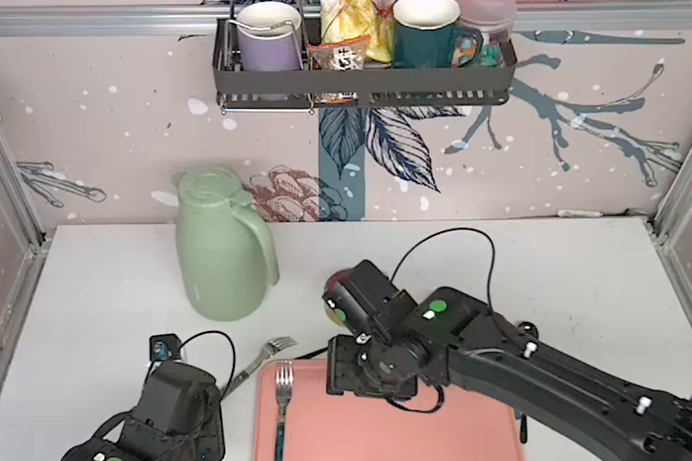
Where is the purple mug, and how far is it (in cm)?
(268, 32), 81.0 cm
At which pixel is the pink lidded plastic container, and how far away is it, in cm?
(493, 11), 86.1 cm
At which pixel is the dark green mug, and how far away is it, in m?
(428, 35), 0.841 m
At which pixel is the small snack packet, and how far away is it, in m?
(351, 54), 0.859 m
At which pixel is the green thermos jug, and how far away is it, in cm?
(225, 244), 96.7 cm
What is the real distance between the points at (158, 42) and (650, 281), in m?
0.923
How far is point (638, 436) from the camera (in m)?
0.488
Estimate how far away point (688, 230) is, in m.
1.237
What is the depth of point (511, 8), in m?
0.862
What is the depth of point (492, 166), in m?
1.228
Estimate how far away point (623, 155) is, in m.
1.206
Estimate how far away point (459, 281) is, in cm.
117.1
